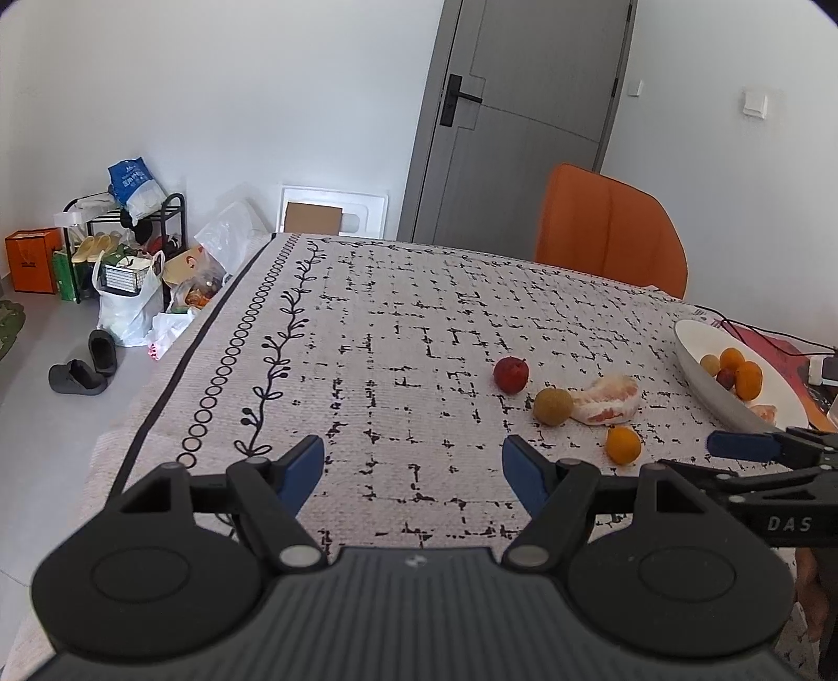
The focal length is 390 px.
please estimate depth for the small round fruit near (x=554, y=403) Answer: From the viewpoint of this photo, the small round fruit near (x=554, y=403) is 24 cm away.
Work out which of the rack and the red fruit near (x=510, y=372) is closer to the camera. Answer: Of the rack and the red fruit near (x=510, y=372), the lower depth value goes to the red fruit.
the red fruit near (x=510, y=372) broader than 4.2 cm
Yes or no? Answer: no
